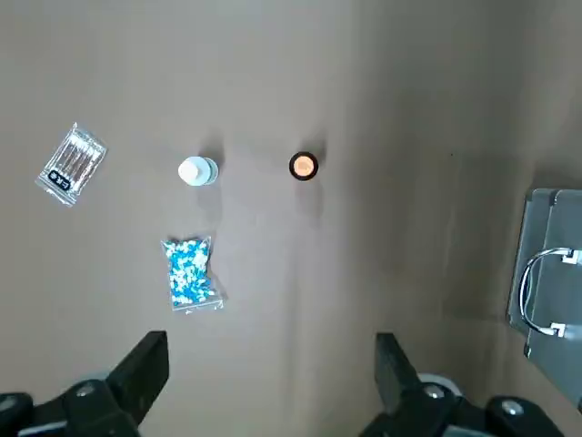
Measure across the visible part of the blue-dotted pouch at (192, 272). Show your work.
Real span ≈ 12.5 cm
Edges: (188, 240), (198, 307)
Apparent span = √((198 - 188)² + (307 - 240)²) = 68 px
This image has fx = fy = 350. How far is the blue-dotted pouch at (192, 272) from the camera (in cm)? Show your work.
Depth = focal length × real span / apparent span = 350 × 12.5 / 68 = 64.3 cm
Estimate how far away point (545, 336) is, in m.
0.473
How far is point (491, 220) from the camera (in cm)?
61.5
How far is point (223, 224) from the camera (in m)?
0.624
